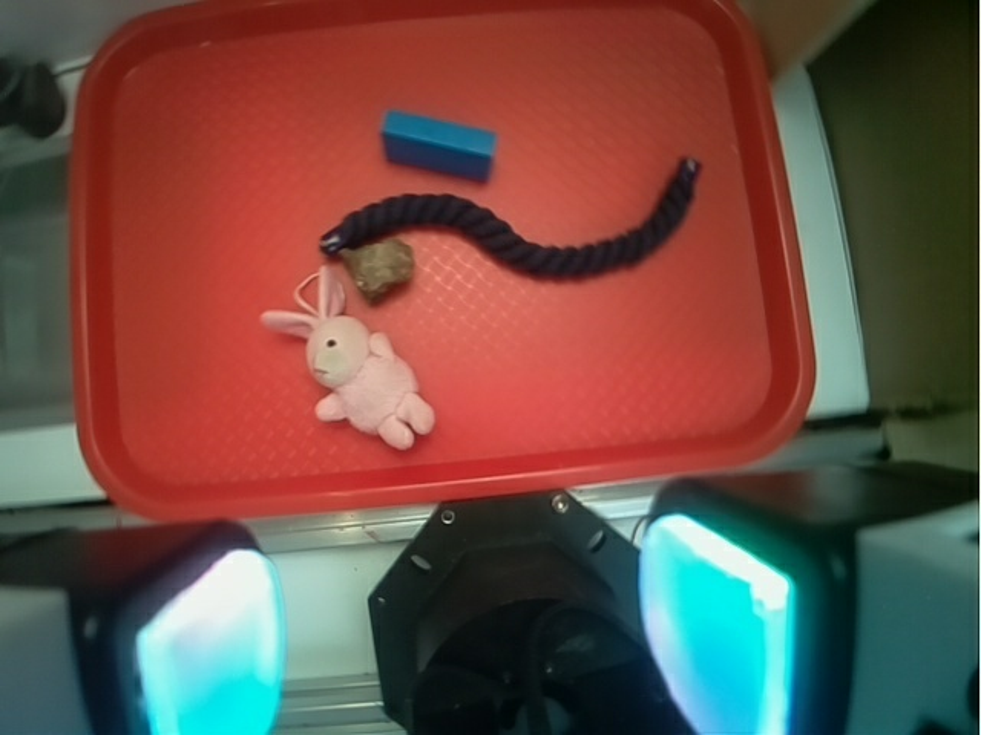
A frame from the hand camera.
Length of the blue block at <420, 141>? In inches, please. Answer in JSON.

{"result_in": 2.3}

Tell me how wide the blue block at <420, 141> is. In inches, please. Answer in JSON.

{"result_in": 1.0}

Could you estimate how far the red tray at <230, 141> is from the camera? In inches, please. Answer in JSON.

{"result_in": 11.3}

